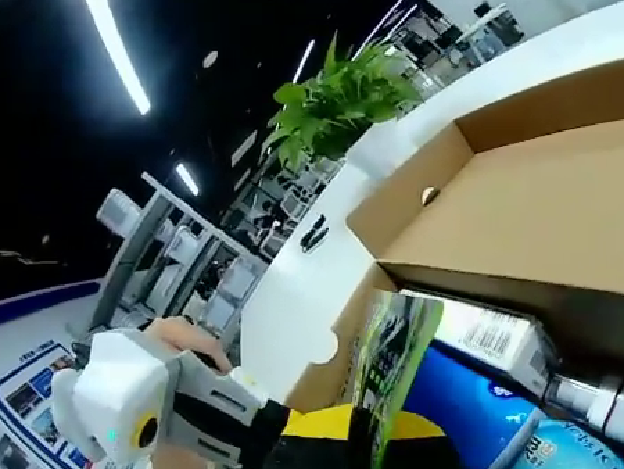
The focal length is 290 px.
Find the depth of the spot at pixel (470, 161).
~254 mm
So how much further back is the spot at pixel (402, 239) than the spot at pixel (456, 314), then?
~99 mm
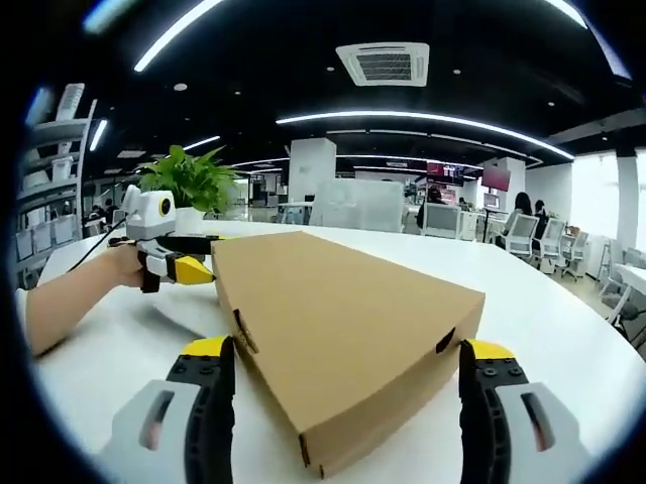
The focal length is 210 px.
Find the depth of the spot at pixel (257, 271).
~161 mm
So how much further back is the spot at pixel (169, 339) than the spot at pixel (480, 349), then?
~95 mm
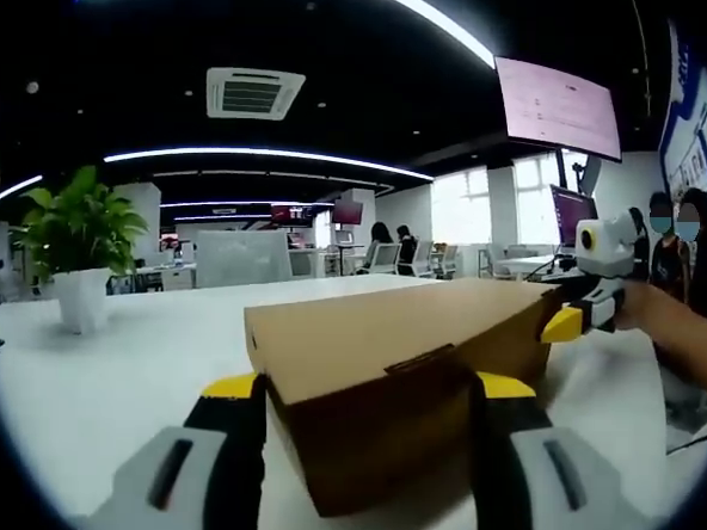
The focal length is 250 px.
Find the depth of the spot at pixel (346, 160).
~4408 mm
So how much further back is the spot at pixel (270, 100) than the spot at pixel (417, 303), then?
~1924 mm
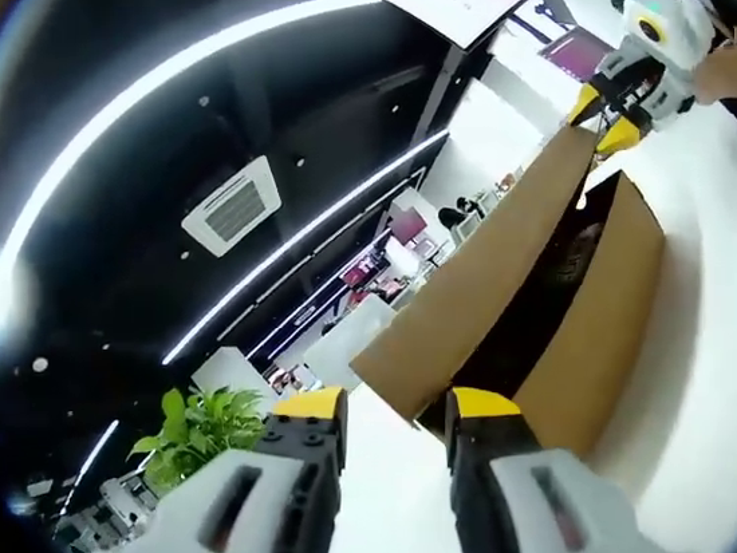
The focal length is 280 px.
Find the depth of the spot at pixel (339, 113).
~2729 mm
